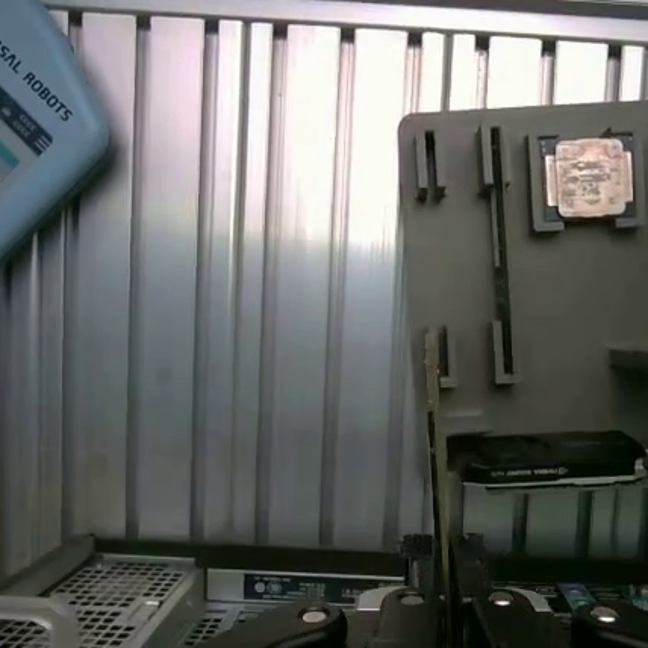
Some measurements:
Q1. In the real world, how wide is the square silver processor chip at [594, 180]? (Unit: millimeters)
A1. Just about 43 mm.

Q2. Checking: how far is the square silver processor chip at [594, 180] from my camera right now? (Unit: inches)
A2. Roughly 13.2 in.

